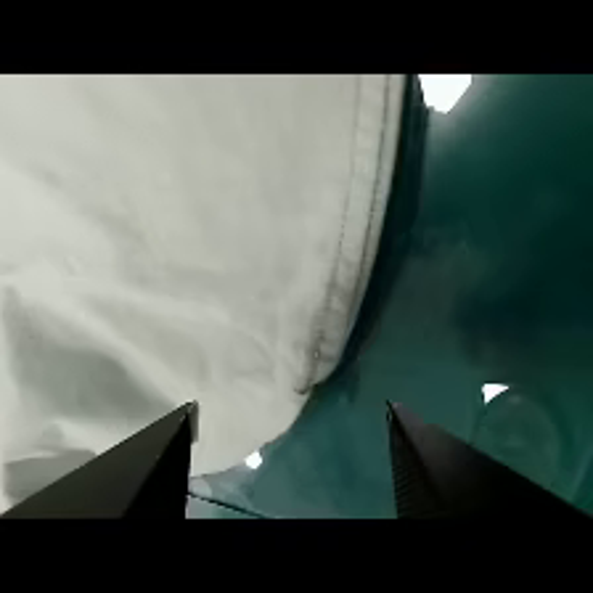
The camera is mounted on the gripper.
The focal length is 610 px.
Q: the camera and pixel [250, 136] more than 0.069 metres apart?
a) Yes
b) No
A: a
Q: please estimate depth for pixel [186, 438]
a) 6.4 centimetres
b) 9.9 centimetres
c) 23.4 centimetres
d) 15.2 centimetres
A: d
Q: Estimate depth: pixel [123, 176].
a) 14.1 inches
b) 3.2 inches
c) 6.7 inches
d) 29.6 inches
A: c
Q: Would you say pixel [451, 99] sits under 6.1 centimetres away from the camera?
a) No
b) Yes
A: a
